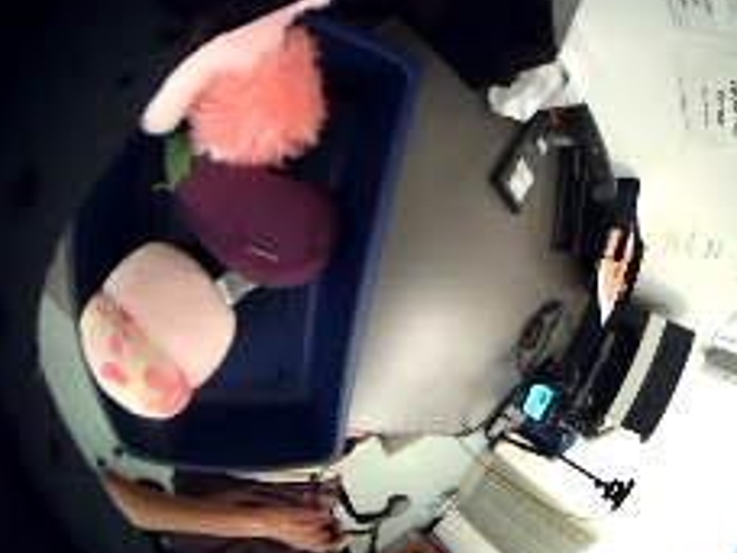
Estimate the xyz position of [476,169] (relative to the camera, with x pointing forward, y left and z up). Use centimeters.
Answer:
(31.3, -15.7, 15.7)

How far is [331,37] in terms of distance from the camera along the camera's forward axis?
12.0 centimetres

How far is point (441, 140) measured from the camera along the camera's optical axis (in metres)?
0.282

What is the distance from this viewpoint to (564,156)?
37.6cm

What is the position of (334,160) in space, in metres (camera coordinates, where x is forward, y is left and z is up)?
(0.225, 0.037, 0.113)

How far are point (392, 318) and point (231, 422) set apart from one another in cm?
23.3

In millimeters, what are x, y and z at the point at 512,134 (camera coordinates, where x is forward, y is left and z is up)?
(312, -231, 233)

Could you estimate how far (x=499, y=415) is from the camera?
0.522 metres

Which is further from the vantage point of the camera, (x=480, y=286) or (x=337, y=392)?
(x=480, y=286)

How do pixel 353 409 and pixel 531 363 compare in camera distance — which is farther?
pixel 531 363

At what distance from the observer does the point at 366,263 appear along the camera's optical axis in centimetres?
18.9

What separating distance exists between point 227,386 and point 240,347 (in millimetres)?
57

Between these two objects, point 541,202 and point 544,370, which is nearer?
point 541,202

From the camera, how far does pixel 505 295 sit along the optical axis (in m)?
0.414

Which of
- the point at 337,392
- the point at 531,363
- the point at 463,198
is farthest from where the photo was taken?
the point at 531,363

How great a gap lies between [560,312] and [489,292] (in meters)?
0.316

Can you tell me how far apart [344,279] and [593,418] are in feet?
4.242

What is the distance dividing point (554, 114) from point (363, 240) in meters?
0.454

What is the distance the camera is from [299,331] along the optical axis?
267 millimetres

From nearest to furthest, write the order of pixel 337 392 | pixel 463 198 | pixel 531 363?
pixel 337 392 → pixel 463 198 → pixel 531 363

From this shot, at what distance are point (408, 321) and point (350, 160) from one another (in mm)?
227

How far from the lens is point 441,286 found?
13.64 inches

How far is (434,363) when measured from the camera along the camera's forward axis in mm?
383
